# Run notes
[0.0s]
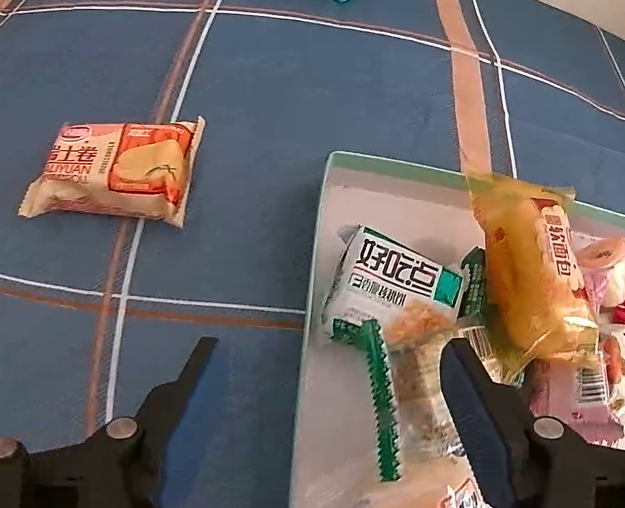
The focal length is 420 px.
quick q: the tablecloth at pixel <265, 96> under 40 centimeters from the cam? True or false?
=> true
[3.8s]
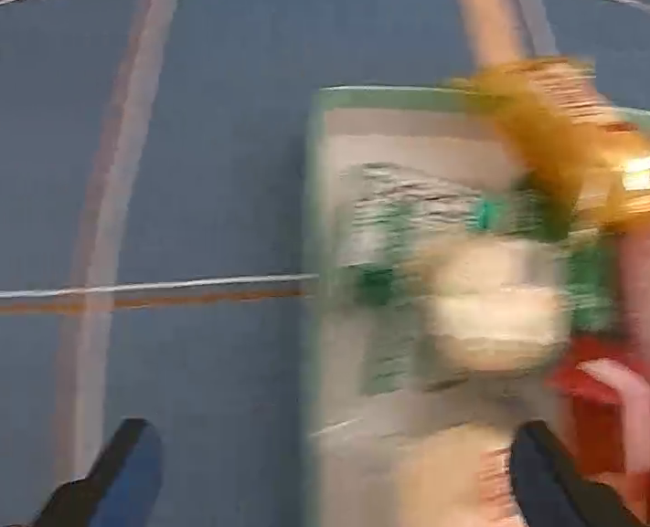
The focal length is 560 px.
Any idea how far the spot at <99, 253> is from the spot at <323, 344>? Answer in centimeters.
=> 10.3 centimeters
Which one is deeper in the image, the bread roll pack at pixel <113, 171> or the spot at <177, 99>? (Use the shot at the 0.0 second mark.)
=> the spot at <177, 99>
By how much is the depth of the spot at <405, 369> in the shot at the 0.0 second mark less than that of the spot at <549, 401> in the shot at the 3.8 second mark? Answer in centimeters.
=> 3.3 centimeters
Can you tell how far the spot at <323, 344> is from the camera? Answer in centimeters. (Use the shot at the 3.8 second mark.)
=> 21.1 centimeters
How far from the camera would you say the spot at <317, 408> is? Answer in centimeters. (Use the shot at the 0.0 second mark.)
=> 19.6 centimeters
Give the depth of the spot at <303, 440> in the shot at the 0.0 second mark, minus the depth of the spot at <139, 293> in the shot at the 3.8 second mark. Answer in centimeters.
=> -3.0 centimeters
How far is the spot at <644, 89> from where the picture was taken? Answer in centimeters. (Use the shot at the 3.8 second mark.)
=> 28.6 centimeters
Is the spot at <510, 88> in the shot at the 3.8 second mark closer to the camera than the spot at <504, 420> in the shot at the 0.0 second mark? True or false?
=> false
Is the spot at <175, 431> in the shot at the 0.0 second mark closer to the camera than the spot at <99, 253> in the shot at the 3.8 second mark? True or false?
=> true
